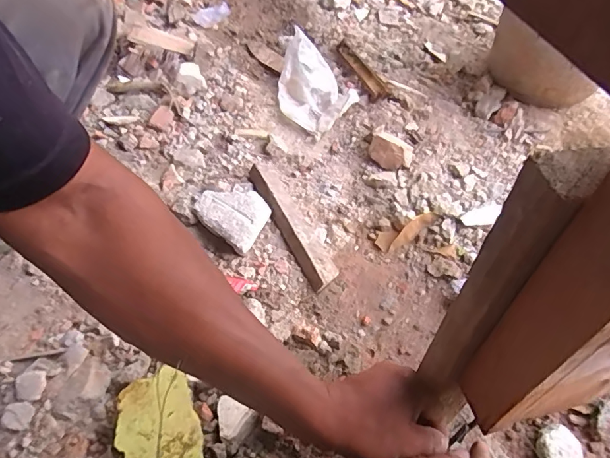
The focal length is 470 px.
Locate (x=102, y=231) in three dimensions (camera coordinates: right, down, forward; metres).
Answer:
(-0.129, 0.001, 0.296)

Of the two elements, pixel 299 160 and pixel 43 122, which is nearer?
pixel 43 122

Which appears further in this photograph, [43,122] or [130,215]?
[130,215]

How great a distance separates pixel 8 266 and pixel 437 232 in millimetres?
562

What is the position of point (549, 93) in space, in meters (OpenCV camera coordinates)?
(0.382, -0.212, 0.742)

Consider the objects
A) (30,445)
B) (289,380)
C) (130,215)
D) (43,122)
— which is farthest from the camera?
(30,445)

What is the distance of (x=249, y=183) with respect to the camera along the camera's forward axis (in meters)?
0.687

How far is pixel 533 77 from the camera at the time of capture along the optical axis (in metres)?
0.750

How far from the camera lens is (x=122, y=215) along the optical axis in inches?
11.73

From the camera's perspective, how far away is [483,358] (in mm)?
319

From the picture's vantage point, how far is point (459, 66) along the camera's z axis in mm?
866

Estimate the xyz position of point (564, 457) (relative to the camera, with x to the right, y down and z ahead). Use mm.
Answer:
(264, 233, 484)

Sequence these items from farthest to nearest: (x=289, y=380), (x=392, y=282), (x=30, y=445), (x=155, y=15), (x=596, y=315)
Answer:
(x=155, y=15), (x=392, y=282), (x=30, y=445), (x=289, y=380), (x=596, y=315)

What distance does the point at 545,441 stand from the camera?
0.492 m

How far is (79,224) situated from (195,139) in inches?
18.46

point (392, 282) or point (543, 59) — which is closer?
point (392, 282)

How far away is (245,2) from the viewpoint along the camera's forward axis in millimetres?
1013

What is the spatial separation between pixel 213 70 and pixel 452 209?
481 millimetres

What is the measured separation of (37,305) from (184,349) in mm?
340

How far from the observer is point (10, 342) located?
1.737 feet

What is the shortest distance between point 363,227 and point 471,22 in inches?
22.47

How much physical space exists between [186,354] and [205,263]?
65 mm

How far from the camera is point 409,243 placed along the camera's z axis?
2.081 ft
